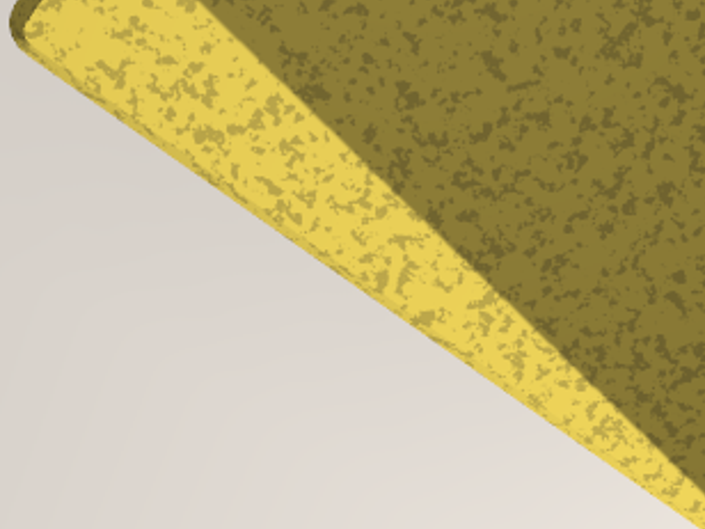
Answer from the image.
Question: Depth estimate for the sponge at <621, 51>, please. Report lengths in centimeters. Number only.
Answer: 9

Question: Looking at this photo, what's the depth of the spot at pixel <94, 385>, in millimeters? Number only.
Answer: 151

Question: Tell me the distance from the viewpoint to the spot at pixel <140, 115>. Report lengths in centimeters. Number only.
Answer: 10

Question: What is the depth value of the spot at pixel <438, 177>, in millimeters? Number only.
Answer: 101

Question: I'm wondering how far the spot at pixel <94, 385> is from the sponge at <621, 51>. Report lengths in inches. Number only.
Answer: 4

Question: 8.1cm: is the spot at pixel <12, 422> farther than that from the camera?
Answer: Yes.

